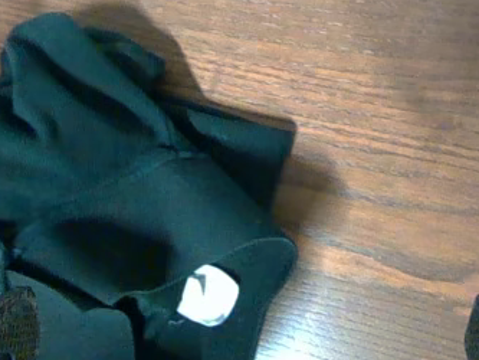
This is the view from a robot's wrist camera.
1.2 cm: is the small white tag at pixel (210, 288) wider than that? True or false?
True

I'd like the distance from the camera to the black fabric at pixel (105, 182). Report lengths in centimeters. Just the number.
27.4

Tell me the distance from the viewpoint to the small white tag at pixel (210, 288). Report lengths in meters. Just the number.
0.262

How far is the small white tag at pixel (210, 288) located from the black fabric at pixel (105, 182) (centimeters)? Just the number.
8.7

